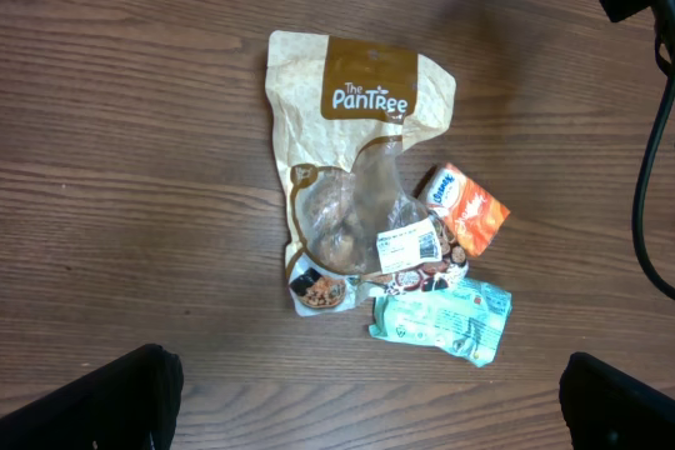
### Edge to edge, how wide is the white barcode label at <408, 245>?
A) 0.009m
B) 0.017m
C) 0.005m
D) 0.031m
D) 0.031m

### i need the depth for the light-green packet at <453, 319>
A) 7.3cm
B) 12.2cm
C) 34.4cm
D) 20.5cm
C) 34.4cm

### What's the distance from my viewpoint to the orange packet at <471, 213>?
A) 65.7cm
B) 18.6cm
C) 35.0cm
C) 35.0cm

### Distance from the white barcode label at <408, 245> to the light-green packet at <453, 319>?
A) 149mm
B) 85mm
B) 85mm

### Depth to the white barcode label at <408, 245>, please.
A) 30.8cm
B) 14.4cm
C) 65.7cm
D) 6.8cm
A) 30.8cm

